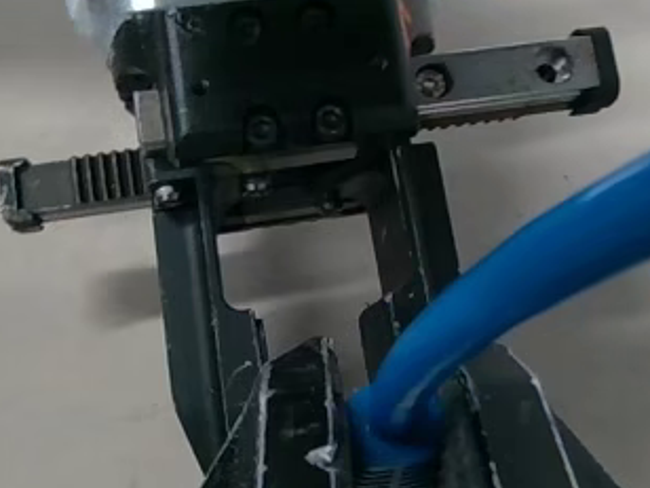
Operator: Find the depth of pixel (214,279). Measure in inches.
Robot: 4.9 inches
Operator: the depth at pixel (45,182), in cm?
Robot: 14.7 centimetres
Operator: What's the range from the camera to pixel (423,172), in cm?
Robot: 13.1 centimetres
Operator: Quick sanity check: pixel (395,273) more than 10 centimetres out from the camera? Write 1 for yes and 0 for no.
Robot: 1
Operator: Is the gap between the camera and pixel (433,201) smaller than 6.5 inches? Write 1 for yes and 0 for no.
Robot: 1
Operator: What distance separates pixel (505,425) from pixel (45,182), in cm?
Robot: 10.3 centimetres
